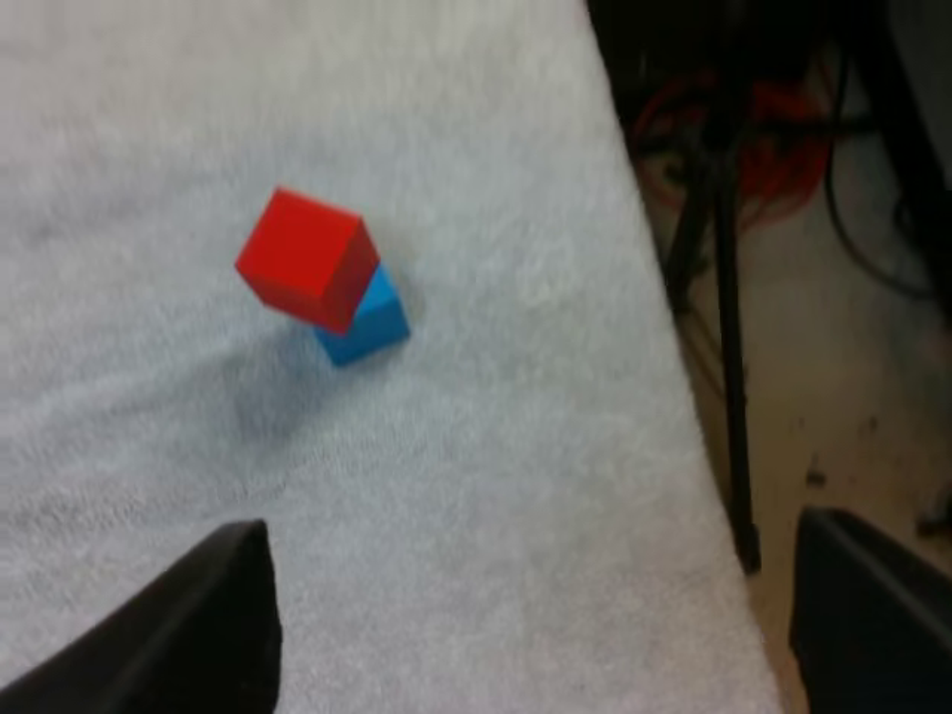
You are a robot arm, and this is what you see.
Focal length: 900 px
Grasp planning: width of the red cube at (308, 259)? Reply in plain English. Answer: Width-wise, the red cube at (308, 259) comes in at 2.1 inches.
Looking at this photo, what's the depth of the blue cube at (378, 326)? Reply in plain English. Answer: Seen from the camera, the blue cube at (378, 326) lies at a depth of 16.4 inches.
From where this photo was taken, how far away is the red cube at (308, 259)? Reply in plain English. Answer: From the viewpoint of this photo, the red cube at (308, 259) is 14.3 inches away.
